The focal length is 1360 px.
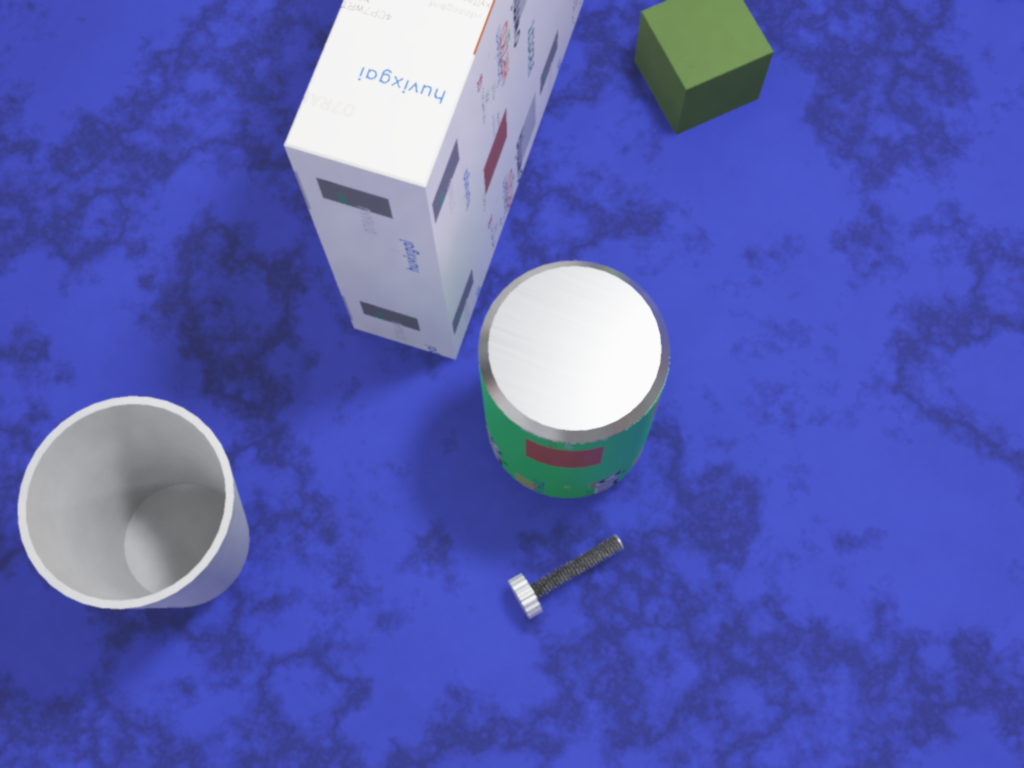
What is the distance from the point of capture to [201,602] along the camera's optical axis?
1.961 feet

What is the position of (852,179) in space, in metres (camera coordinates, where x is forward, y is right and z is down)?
(0.660, 0.165, -0.099)

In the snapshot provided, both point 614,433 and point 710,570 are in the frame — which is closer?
point 614,433

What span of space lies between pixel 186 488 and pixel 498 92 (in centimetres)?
23.0

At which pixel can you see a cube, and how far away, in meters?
(701,58), 0.629 meters

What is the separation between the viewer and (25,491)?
0.53 metres

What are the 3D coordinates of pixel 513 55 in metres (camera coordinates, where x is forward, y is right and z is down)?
(0.542, 0.001, -0.131)

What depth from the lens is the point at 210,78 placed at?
0.68 m

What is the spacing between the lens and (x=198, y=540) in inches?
24.01

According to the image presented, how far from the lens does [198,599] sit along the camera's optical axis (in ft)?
1.90

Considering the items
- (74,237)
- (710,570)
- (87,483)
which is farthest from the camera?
(74,237)

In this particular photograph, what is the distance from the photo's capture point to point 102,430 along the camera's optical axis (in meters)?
0.55

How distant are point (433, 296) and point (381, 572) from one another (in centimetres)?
13.2

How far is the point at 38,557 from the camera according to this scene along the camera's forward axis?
519 mm

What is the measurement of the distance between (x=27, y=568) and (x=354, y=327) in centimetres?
18.3

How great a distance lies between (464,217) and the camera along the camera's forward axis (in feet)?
1.79

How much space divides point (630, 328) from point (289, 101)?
0.25 metres

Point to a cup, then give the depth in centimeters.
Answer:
[133, 508], 61.1 centimeters

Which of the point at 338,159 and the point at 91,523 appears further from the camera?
the point at 91,523
